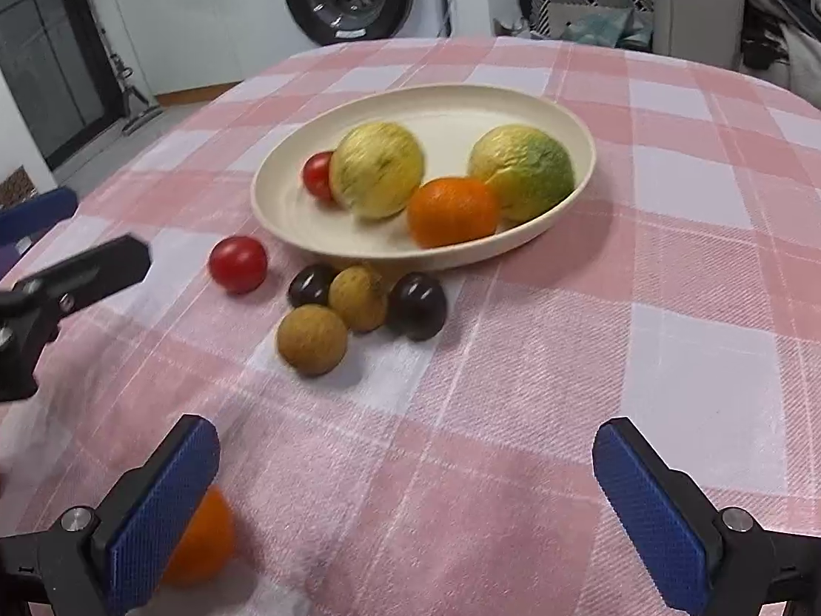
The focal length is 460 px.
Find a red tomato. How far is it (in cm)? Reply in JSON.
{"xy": [238, 261], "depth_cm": 21.0}
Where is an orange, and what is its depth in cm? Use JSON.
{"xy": [448, 211], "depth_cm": 18.3}
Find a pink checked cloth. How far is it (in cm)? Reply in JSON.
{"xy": [436, 575], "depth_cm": 12.1}
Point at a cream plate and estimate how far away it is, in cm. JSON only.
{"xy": [448, 118], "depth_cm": 31.2}
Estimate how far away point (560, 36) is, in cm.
151.7
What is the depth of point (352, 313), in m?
0.18
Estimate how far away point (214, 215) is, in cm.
28.8
